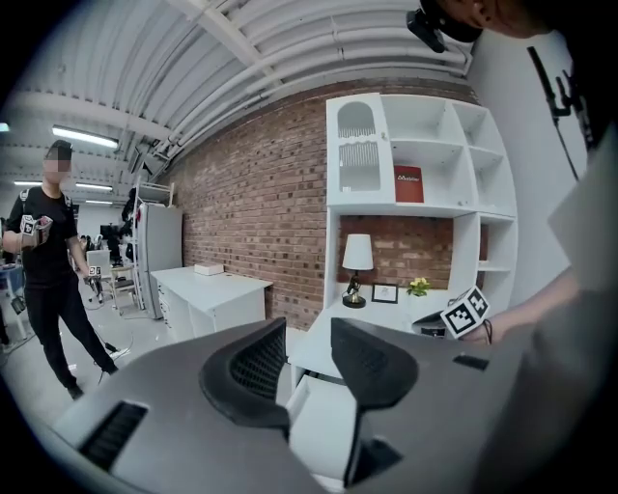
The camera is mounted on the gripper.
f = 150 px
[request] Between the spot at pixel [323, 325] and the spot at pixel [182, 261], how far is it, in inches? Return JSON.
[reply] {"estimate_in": 94.9}
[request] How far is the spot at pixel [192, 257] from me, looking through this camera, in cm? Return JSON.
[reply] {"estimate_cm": 171.6}
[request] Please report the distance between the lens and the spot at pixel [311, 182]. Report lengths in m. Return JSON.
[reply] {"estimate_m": 1.024}
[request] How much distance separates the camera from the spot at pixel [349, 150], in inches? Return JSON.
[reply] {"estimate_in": 24.0}
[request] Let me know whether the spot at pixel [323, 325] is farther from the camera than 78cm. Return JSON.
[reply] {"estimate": false}
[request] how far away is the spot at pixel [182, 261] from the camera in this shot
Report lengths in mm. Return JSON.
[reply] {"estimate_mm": 1867}
